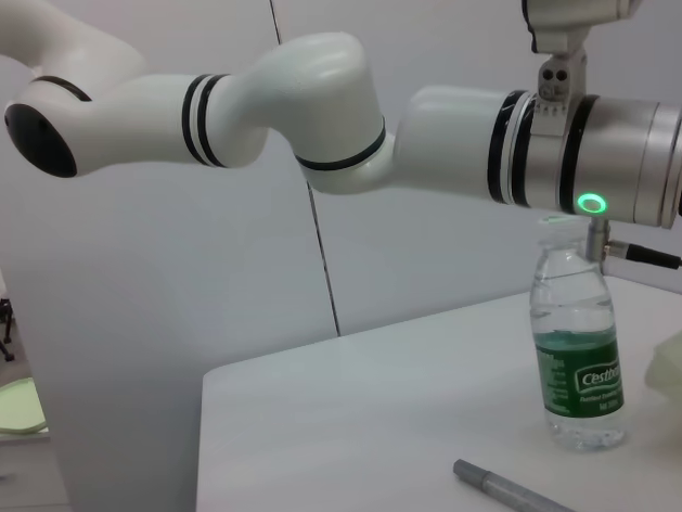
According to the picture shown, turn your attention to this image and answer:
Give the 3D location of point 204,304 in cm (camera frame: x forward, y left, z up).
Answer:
(87.7, 18.2, -6.4)

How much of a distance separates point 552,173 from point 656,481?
0.233 meters

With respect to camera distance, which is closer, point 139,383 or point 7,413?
point 139,383

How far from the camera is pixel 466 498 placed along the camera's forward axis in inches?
18.24

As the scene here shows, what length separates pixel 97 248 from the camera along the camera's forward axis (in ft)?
2.758

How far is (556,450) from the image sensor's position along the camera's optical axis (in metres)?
0.505

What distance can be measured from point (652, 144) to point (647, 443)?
26.0 centimetres

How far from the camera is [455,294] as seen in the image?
3.090 ft

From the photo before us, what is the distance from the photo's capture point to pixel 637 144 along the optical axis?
0.338 meters

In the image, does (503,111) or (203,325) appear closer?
(503,111)

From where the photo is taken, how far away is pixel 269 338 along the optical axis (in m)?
0.900

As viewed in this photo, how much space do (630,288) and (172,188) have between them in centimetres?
61.6

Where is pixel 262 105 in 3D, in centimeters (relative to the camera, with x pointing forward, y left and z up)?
(39.7, 4.7, 9.0)

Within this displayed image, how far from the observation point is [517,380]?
0.650 m

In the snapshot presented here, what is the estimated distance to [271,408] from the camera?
0.697m

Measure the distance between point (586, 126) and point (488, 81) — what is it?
1.935 ft

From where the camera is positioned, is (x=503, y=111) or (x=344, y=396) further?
(x=344, y=396)
